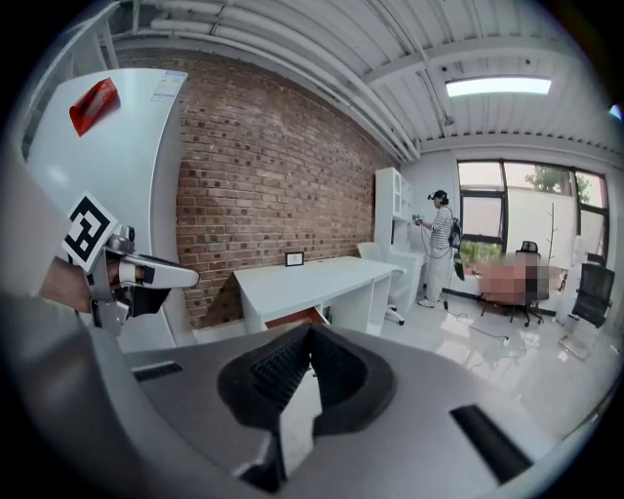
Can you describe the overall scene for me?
This is a wide fisheye view of a bright room with a brick wall, a white desk, a tall white cabinet-like unit and large windows. A person in a striped top stands near the far end, with black office chairs off to the right. Gripper parts fill the bottom of the view, and another device with a square black-and-white marker is on the left.
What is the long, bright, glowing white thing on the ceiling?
A ceiling light.
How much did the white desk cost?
The photo doesn't show what the desk cost, so I can't tell.
I'd like the distance from the camera to the surface at (245, 275).
87.9 cm
I'd like the distance from the camera to the point at (292, 318).
76.0 cm
